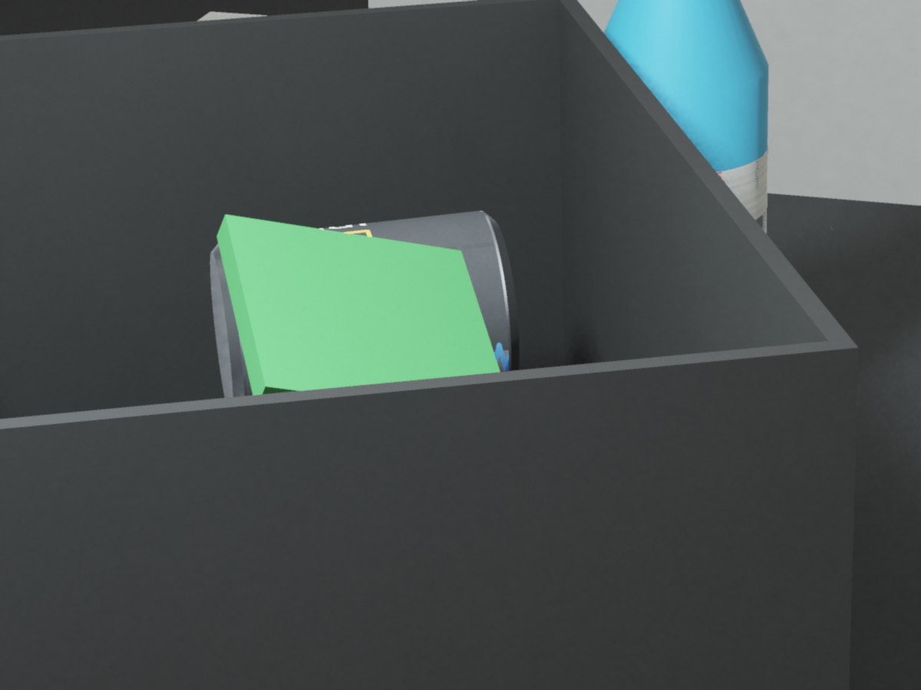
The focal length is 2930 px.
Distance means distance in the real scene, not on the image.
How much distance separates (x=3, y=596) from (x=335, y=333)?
0.583 ft

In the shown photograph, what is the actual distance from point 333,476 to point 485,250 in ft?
0.905

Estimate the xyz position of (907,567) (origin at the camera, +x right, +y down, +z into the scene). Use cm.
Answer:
(18.5, 9.2, 121.2)

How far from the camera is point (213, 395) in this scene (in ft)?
4.129

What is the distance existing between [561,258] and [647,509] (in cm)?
40.3

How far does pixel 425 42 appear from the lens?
1.216 meters

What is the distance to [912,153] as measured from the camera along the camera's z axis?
8.067ft

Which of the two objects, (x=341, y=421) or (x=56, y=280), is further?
(x=56, y=280)

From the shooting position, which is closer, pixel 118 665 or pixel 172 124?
pixel 118 665

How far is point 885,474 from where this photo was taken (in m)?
1.296

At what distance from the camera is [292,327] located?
97.0 centimetres

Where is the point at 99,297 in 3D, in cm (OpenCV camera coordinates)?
(-15.2, -2.0, 123.3)

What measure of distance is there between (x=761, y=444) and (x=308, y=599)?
142 millimetres

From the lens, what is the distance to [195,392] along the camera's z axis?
125.6cm

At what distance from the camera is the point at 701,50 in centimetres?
120.9

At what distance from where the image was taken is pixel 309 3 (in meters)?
5.116

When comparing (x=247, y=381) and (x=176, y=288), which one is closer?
(x=247, y=381)

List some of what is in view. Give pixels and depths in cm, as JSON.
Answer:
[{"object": "tile", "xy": [348, 308], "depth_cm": 98.9}]
